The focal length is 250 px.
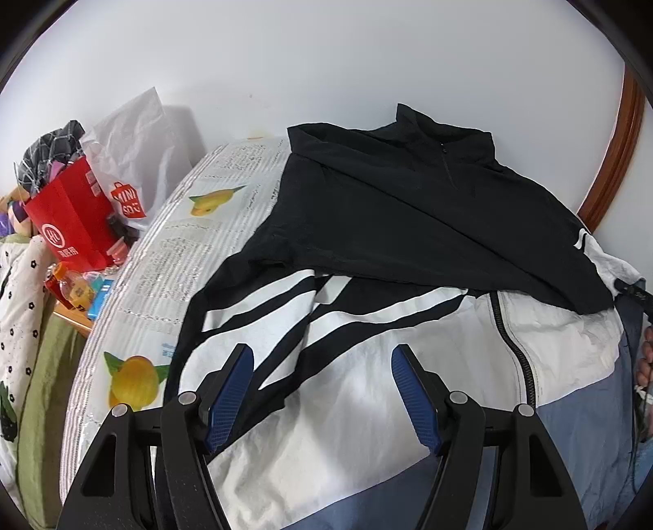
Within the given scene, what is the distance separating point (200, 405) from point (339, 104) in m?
0.479

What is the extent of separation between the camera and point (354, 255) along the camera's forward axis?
0.230 meters

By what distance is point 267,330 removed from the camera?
0.180 metres

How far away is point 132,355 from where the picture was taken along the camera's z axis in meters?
0.177

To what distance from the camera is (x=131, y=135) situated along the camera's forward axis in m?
0.309

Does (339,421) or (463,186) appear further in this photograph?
(463,186)

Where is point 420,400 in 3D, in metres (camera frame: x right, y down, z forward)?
(0.035, 0.042, 0.077)

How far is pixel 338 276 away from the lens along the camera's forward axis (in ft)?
0.748

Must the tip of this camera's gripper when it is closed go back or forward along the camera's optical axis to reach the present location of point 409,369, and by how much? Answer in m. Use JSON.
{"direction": "back", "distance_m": 0.040}

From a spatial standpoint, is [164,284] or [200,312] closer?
[200,312]

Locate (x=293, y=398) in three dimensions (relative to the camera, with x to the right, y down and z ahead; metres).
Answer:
(-0.019, 0.078, 0.155)

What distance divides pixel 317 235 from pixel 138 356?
20.8 centimetres

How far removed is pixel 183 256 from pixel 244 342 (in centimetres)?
14.1

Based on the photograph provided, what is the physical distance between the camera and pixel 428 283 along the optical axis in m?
0.221

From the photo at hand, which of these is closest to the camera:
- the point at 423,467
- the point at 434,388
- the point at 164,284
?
the point at 434,388

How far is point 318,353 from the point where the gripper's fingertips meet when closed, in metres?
0.046

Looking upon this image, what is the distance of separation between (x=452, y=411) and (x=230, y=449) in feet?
0.445

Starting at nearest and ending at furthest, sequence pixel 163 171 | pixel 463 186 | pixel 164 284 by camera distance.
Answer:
pixel 164 284, pixel 463 186, pixel 163 171

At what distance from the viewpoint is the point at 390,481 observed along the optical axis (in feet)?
0.359

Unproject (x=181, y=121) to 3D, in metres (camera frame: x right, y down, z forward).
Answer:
(-0.302, -0.346, 0.399)

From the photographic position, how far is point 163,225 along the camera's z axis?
0.926 ft

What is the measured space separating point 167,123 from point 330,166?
355 millimetres

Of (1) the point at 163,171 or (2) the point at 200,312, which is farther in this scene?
(1) the point at 163,171

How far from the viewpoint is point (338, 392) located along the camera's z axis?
152 millimetres

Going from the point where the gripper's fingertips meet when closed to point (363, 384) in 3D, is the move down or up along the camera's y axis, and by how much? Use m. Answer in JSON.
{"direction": "down", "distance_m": 0.031}

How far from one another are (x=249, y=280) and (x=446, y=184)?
297 mm

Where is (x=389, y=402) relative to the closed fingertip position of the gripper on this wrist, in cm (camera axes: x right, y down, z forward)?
(4.4, 4.2, 1.2)
